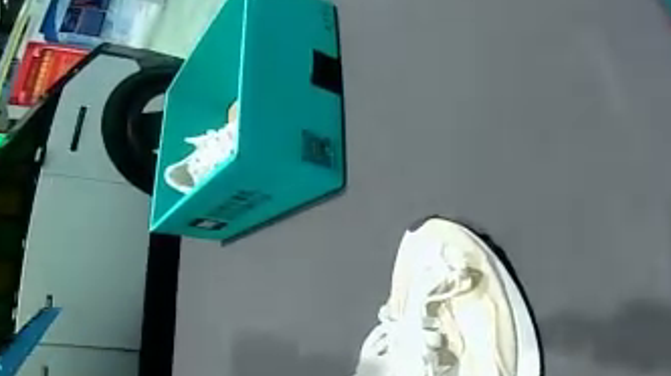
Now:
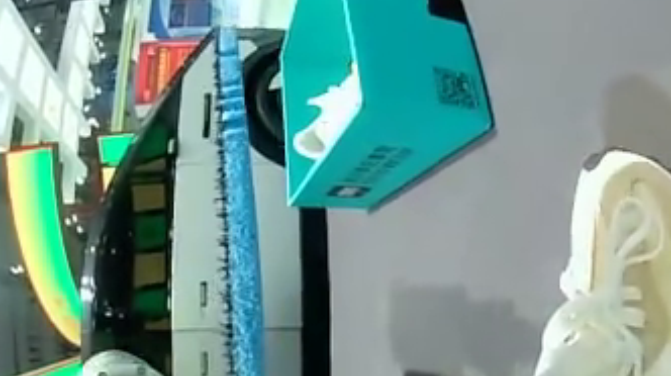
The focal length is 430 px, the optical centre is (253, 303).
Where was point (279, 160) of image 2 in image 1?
[139, 183]
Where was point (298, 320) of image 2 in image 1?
[137, 342]
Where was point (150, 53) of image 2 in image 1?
[35, 54]
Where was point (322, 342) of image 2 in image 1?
[158, 366]
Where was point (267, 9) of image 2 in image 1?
[159, 30]
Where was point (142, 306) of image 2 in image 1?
out of view
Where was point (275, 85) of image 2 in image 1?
[149, 110]
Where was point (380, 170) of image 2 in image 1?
[239, 210]
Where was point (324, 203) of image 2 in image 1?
[181, 231]
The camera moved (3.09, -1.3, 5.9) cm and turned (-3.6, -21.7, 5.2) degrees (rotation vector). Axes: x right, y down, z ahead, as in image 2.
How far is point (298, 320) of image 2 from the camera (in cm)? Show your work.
In image 1: (137, 342)
Lens distortion: small
With the camera's turn undone = (137, 342) rotated by (3.6, 21.7, -5.2) degrees = (305, 317)
Parallax in x = 305 − 298 = 7 px, too small to triangulate
Depth ≈ 259.9 cm
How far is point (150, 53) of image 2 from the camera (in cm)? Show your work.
In image 1: (35, 54)
Lens distortion: too large to triangulate
Depth ≈ 624.0 cm
